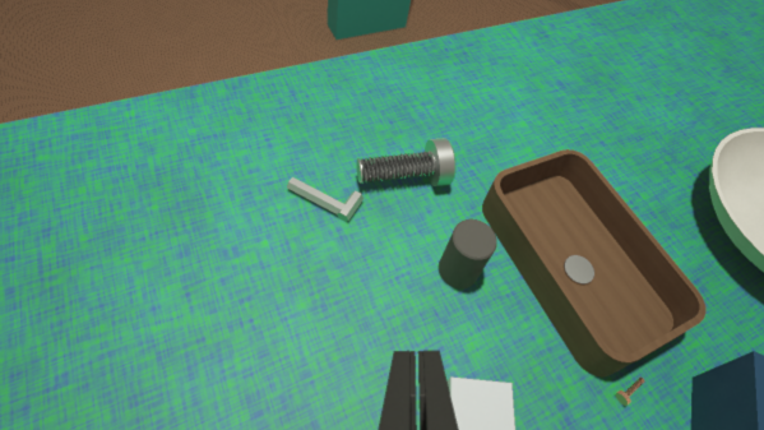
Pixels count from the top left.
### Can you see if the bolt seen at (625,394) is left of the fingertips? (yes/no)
No

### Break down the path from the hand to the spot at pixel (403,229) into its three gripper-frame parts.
0.7 centimetres left, 2.4 centimetres up, 14.6 centimetres forward

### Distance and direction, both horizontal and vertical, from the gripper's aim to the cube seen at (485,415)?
3.1 centimetres right, 4.6 centimetres down

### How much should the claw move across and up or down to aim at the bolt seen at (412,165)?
0.1 centimetres left, 6.3 centimetres up

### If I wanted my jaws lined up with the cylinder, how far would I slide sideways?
2.7 centimetres right

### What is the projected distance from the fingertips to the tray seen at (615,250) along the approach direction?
15.7 centimetres

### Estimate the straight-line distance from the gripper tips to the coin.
17.3 centimetres

